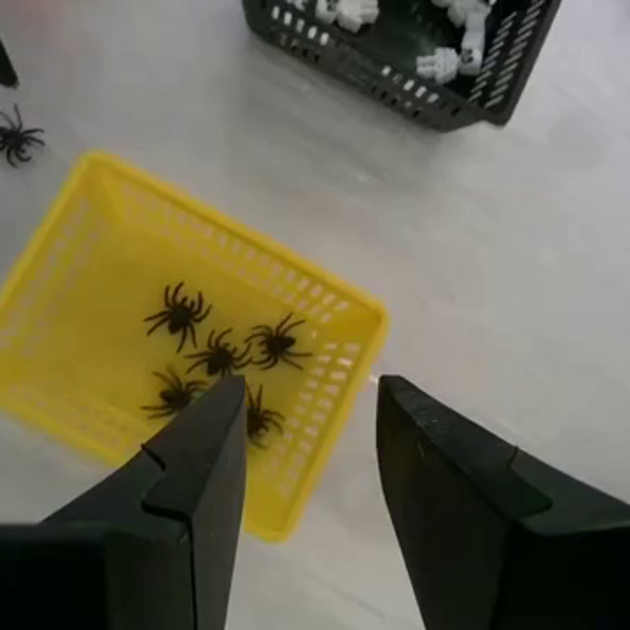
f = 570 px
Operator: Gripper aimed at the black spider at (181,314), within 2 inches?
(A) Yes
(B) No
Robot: (B)
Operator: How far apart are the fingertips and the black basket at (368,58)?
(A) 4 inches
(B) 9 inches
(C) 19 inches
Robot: (B)
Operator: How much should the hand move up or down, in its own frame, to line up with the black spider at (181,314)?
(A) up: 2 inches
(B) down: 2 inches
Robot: (B)
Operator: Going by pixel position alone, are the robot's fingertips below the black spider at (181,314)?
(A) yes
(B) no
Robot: (A)
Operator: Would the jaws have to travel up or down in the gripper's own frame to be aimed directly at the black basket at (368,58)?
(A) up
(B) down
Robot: (A)
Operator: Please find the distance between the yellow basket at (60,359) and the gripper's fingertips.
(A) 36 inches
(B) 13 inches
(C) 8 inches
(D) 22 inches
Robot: (C)
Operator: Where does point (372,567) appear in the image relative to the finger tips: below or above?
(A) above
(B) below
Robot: (B)
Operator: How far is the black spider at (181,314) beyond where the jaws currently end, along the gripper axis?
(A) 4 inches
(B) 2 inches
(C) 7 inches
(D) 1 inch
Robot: (C)
